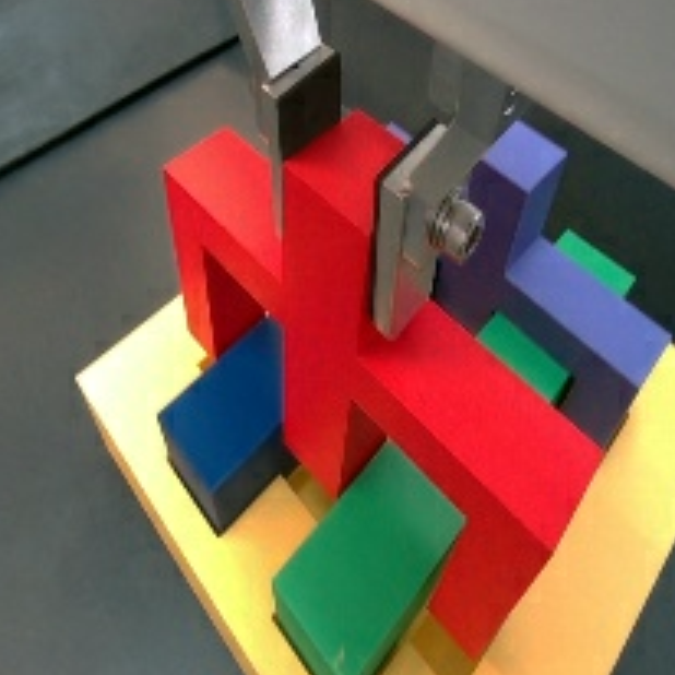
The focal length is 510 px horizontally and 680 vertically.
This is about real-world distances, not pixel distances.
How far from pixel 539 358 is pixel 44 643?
249 mm

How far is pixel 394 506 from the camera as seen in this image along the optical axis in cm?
18.6

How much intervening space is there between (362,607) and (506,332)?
0.114 m

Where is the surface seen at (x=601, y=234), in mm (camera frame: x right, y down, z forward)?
(177, -52, 349)

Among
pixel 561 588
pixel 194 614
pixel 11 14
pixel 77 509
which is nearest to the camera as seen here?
pixel 561 588

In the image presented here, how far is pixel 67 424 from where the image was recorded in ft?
0.957

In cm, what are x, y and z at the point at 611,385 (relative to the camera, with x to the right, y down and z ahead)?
(11.0, 1.4, 20.7)

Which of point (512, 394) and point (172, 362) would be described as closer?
point (512, 394)

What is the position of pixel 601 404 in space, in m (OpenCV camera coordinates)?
(0.110, 0.021, 0.214)

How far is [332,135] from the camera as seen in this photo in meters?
0.139

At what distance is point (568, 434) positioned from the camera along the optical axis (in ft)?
0.447

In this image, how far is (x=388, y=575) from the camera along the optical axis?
173 millimetres

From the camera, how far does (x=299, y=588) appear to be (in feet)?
0.557

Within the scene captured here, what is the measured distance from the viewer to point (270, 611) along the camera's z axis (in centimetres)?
19.3

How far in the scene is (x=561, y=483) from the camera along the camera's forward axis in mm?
129

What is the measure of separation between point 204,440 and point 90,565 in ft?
0.358

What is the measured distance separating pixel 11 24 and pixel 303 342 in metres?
0.396

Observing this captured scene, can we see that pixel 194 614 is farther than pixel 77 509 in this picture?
No

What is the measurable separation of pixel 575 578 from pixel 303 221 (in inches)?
6.16

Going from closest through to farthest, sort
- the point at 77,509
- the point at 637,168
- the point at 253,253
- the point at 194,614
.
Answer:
the point at 253,253 < the point at 194,614 < the point at 77,509 < the point at 637,168

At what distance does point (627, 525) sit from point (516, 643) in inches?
2.61

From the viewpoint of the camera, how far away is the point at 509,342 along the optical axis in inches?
8.93

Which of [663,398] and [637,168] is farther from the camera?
[637,168]
